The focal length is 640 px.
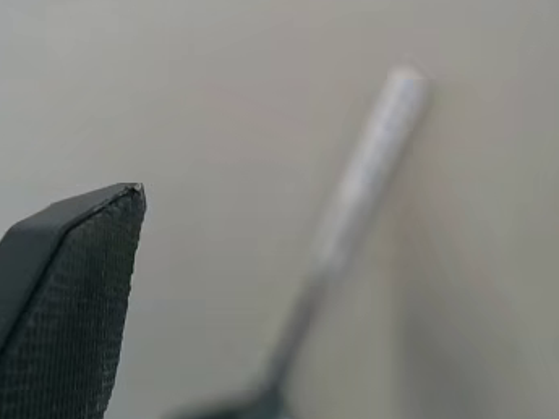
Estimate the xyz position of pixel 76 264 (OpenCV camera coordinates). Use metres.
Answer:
(-0.024, 0.006, 0.076)

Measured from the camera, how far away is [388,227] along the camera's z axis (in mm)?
181

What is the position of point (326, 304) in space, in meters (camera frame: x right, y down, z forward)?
(0.013, 0.025, 0.168)

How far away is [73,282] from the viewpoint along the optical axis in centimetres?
7.5

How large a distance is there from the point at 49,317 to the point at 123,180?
15.0 cm

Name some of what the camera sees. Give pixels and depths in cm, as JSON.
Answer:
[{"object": "spoon", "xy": [336, 240], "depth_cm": 18.2}]

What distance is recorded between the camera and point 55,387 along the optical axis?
0.070 metres

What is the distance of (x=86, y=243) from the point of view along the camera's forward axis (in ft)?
0.264

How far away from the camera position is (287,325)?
165 millimetres

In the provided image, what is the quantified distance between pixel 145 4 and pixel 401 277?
0.215 m

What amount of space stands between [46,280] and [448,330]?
0.364 ft

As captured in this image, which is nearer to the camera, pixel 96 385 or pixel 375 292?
pixel 96 385

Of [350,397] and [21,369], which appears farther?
[350,397]

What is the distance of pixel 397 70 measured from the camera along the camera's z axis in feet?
0.753

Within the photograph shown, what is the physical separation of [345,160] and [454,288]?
58 mm

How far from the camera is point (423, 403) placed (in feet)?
0.475

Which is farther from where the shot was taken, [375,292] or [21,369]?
[375,292]

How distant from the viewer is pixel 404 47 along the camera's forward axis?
0.784 ft
